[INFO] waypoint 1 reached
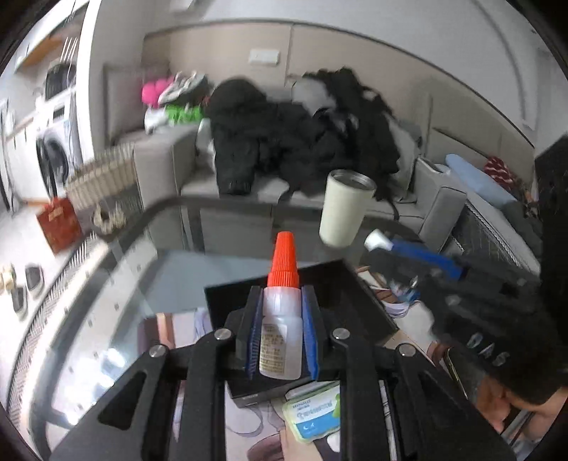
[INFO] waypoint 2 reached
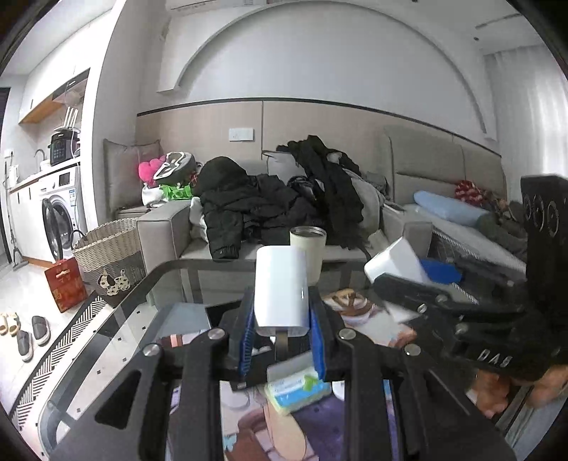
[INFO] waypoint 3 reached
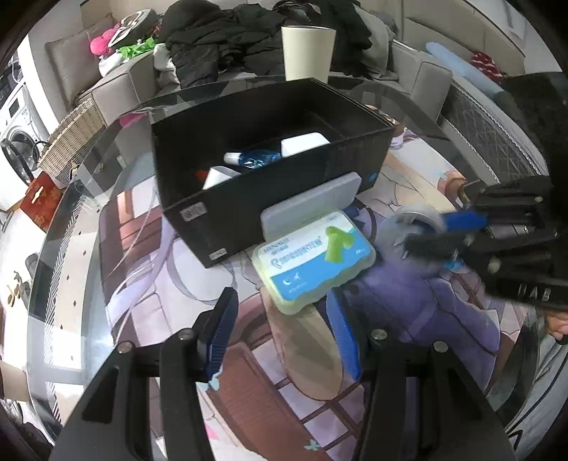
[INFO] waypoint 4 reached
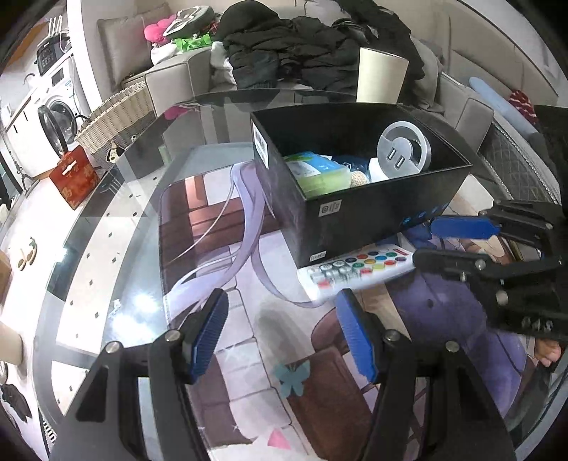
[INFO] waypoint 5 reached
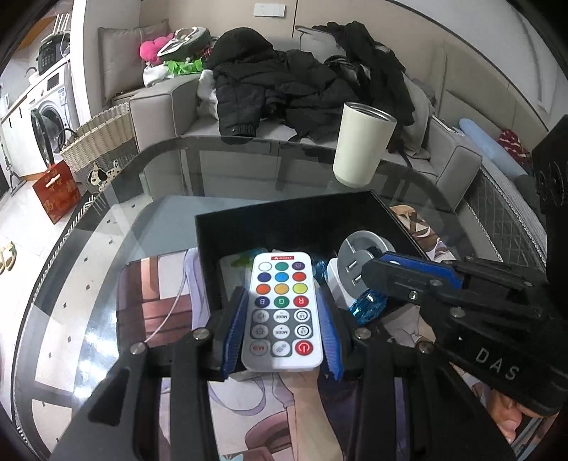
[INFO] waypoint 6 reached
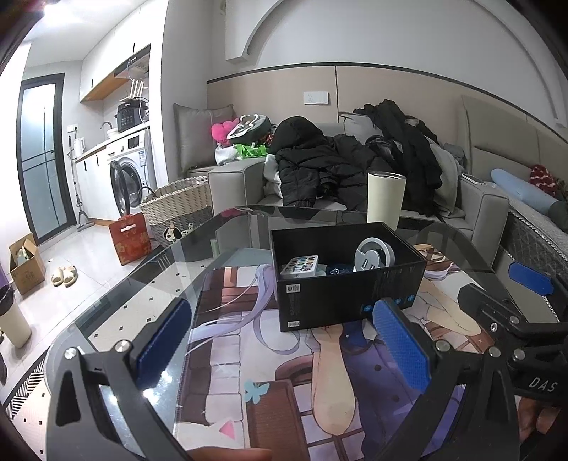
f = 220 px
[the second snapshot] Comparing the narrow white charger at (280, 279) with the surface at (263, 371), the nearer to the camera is the narrow white charger at (280, 279).
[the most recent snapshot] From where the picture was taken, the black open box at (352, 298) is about 0.217 meters away.
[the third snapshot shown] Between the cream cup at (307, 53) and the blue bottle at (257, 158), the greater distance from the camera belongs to the cream cup.
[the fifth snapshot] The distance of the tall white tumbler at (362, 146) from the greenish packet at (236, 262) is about 0.238 meters.
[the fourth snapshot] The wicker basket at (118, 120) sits 0.633 meters from the camera.
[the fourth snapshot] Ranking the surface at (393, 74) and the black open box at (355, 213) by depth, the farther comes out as the surface at (393, 74).
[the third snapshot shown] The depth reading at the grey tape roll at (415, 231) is 0.128 meters.
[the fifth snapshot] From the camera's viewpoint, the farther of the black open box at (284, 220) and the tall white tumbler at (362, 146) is the tall white tumbler.
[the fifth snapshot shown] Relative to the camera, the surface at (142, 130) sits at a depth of 0.571 meters.
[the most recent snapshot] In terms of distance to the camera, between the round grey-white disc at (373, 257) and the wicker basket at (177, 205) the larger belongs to the wicker basket.
